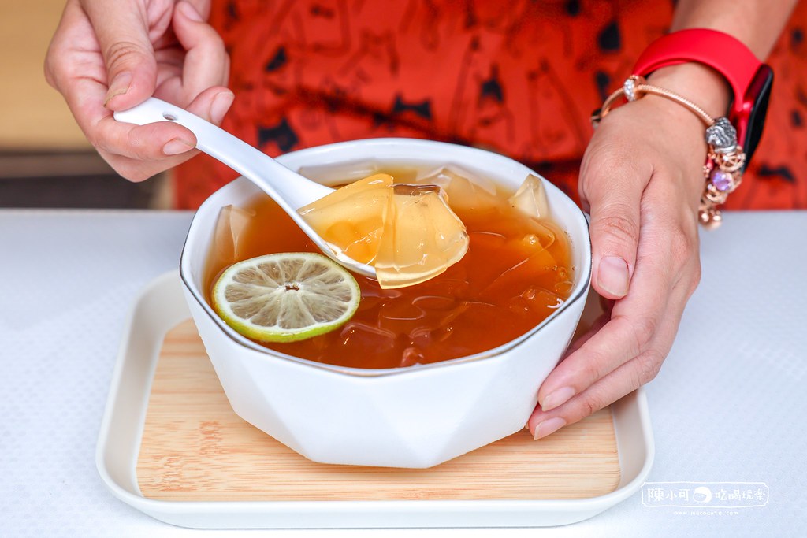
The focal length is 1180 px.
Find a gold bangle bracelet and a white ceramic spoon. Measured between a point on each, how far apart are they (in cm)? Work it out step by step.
Gold bangle bracelet: pixel (715, 142), depth ≈ 52.9 cm
White ceramic spoon: pixel (247, 168), depth ≈ 47.7 cm
Gap in the image plane ≈ 20.4 cm
Depth gap = 52.9 − 47.7 = 5.2 cm
Straight-line distance = √(gap in the image plane² + depth gap²) = √(20.4² + 5.2²) = 21.1 cm
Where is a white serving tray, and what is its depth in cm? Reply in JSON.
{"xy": [322, 513], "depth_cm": 42.2}
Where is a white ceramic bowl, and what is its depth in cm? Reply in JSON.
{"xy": [396, 394], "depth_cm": 39.1}
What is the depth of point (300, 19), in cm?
60.9
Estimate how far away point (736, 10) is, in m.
0.553
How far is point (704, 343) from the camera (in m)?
0.520
